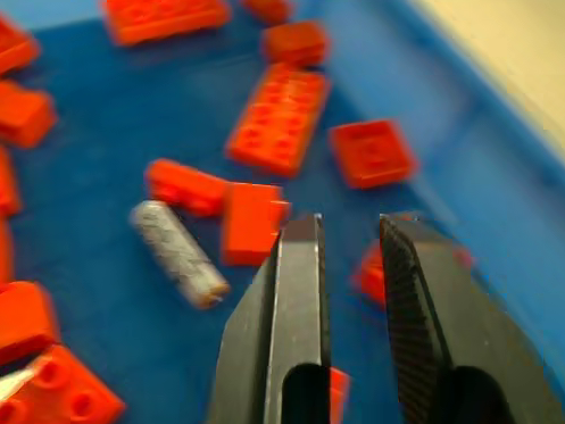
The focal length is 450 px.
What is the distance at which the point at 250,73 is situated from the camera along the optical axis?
0.24m

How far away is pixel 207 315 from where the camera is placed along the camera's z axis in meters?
0.17

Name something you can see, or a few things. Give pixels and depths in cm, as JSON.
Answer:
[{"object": "grey battery", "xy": [176, 255], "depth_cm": 17.1}]

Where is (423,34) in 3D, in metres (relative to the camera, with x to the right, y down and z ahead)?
(0.058, -0.073, 0.181)

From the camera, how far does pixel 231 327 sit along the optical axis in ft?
0.22

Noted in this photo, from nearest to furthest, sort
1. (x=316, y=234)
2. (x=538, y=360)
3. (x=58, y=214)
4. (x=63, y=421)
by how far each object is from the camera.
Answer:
1. (x=538, y=360)
2. (x=316, y=234)
3. (x=63, y=421)
4. (x=58, y=214)

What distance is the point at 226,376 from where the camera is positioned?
61 mm

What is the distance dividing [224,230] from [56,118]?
0.10 m

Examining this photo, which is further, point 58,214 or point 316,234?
point 58,214

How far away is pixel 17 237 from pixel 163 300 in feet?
0.21

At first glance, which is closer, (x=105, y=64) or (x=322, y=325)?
(x=322, y=325)

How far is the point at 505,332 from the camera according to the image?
0.06 metres

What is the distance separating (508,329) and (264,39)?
23.1 centimetres

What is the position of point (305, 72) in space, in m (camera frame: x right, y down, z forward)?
(0.012, -0.075, 0.240)

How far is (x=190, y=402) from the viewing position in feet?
0.51

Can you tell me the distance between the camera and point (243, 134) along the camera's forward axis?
207 mm

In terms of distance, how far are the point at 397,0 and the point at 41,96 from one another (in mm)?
163

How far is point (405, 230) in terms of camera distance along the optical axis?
3.30 inches
